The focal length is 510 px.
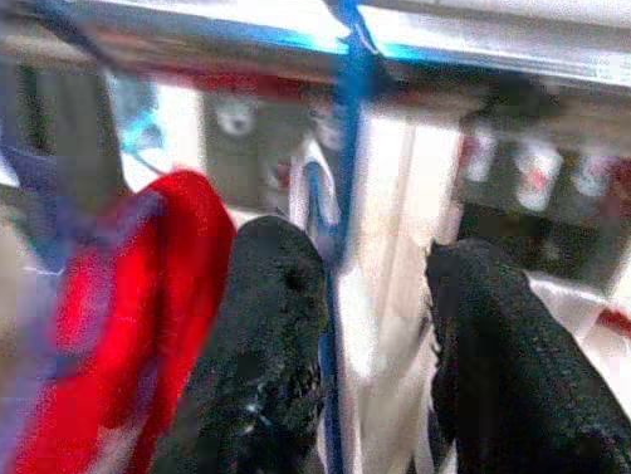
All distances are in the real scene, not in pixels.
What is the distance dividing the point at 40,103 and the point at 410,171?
0.797m

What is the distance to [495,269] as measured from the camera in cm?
8.0

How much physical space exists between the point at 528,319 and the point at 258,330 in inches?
1.44

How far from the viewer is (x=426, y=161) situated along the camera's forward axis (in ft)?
2.154

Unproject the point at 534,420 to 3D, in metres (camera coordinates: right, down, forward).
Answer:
(0.026, 0.022, 0.060)

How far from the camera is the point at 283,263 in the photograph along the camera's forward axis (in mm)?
83

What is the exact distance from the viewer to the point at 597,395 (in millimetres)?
60

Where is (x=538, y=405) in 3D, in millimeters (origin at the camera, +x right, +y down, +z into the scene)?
(27, 20, 60)

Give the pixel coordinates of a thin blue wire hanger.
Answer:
(341, 91)

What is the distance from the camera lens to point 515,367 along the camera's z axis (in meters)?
0.064

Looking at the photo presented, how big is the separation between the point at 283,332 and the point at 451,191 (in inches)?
26.41

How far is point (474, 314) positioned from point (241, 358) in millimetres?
35

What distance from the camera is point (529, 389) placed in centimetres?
6.2

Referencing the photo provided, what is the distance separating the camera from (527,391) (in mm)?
62

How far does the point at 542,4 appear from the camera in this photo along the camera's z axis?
49.7cm
